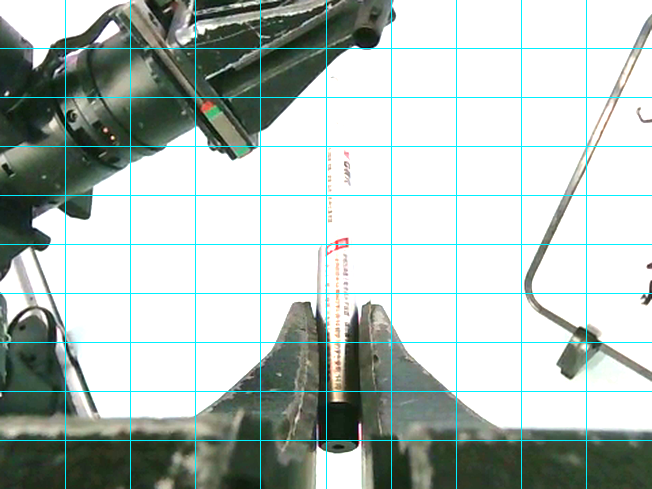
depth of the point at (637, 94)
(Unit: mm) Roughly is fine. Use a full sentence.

The point at (637, 94) appears at a camera distance of 345 millimeters.

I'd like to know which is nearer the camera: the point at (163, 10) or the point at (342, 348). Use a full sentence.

Between the point at (163, 10) and the point at (342, 348), the one closer to the camera is the point at (342, 348).

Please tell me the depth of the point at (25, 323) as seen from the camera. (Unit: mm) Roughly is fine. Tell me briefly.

The point at (25, 323) is at a depth of 523 millimeters.

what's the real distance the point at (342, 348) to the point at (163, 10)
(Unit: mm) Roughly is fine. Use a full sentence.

In the real scene, the point at (342, 348) and the point at (163, 10) are separated by 215 millimeters, point to point.

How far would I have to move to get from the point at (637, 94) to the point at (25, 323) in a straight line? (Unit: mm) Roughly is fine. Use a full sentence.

In the real scene, the point at (637, 94) and the point at (25, 323) are separated by 514 millimeters, point to point.

